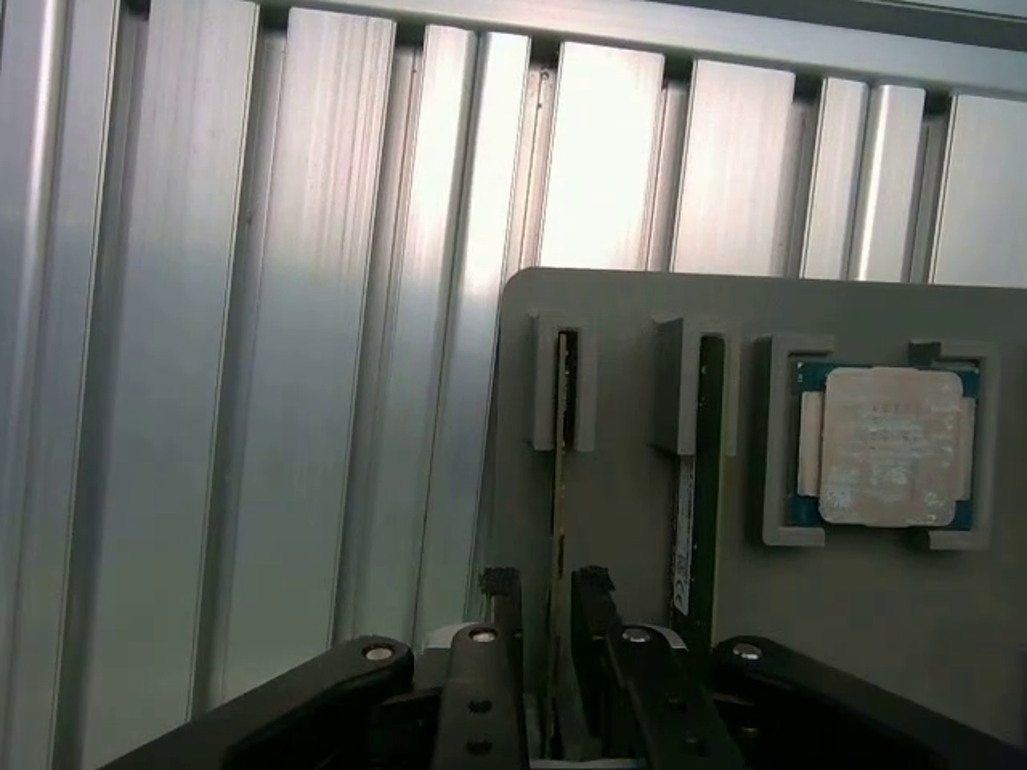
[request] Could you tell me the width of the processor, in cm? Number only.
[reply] 4.9
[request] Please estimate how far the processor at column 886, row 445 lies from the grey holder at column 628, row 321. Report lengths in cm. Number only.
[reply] 7.7
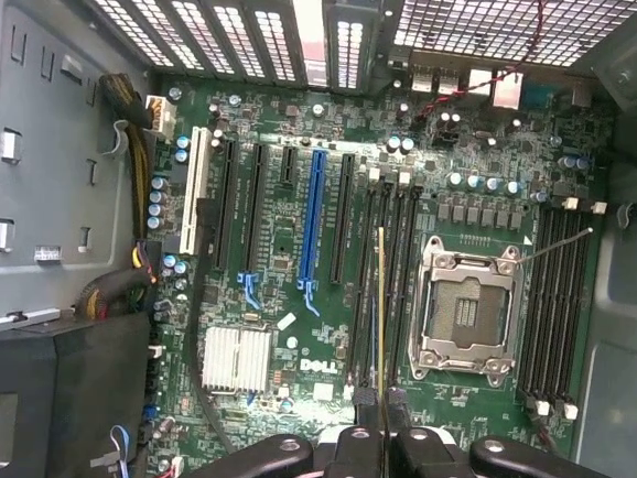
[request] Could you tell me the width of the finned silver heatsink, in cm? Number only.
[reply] 4.5
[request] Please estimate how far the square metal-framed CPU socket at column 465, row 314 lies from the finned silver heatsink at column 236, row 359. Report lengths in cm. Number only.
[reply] 16.4
